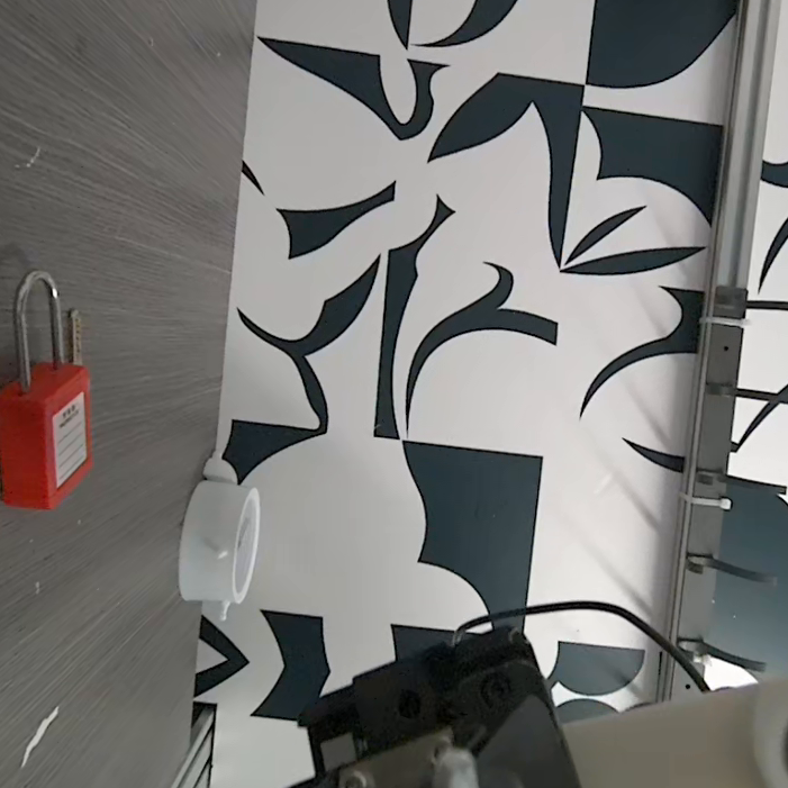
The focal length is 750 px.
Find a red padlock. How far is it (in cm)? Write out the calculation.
Position in the image: (47, 454)
Endpoints: (37, 270), (45, 509)
Apparent span = √((45 − 37)² + (509 − 270)²) = 239 px
Real span ≈ 9.3 cm
Distance = focal length × real span / apparent span = 750 × 9.3 / 239 = 29.2 cm
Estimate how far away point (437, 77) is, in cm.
69.4
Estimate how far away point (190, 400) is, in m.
0.545
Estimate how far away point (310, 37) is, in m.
0.686
